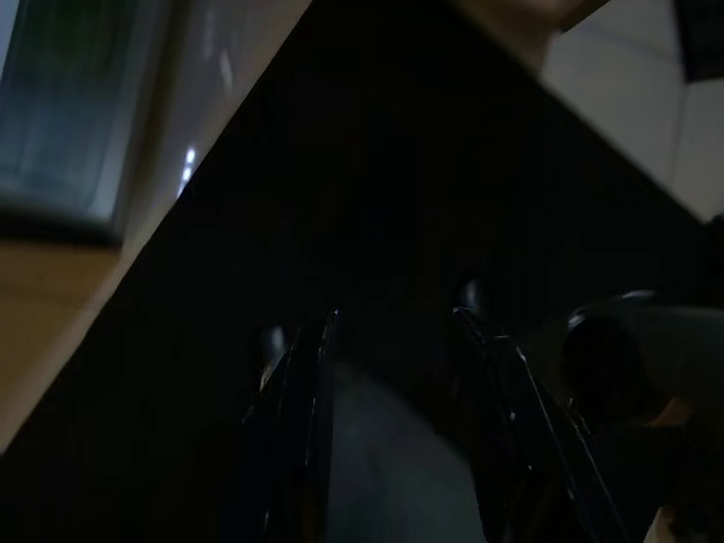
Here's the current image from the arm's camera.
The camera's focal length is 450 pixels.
[request] The spot at pixel [674, 129] or the spot at pixel [294, 414]: which one is nearer the camera?
[reply] the spot at pixel [294, 414]
[request] Distance of the spot at pixel [241, 136] from the lens? A rough figure will do. Say it as you would aloud.
[reply] twenty-four inches
[request] What depth would a depth sensor at the camera report for the spot at pixel [269, 80]? A rough figure will do. Say it as you would aloud.
[reply] twenty-four inches
[request] quick q: the spot at pixel [481, 391] under 4.6 inches from the cam? Write 1 for yes and 0 for no.
[reply] 1
